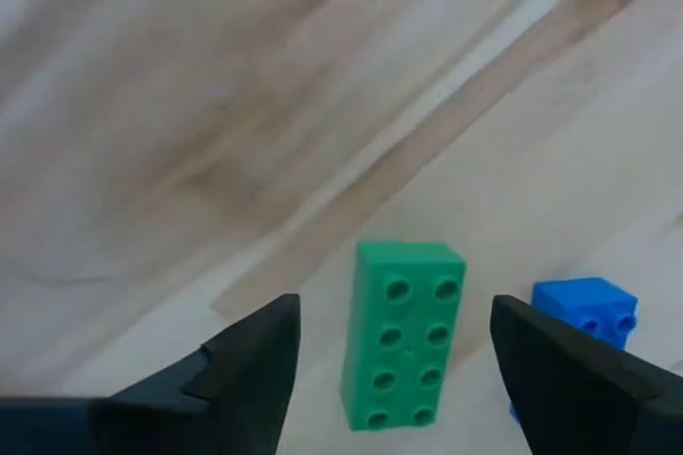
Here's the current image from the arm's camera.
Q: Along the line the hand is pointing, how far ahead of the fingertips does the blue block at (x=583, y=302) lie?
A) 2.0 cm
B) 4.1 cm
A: B
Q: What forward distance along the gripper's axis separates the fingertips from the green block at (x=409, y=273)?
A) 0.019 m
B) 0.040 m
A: A
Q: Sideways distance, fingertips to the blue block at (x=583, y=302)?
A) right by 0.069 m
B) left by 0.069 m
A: A
